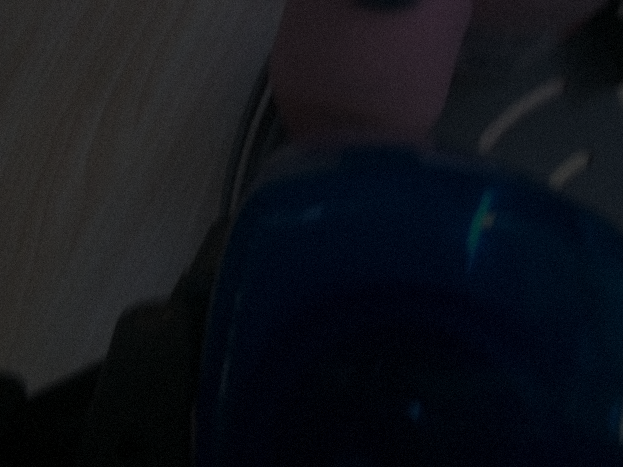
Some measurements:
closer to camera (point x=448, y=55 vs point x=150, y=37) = point x=448, y=55
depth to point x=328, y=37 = 0.132 metres
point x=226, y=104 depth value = 0.235 metres
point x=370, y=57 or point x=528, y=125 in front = point x=370, y=57
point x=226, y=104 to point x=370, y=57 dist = 0.123 metres
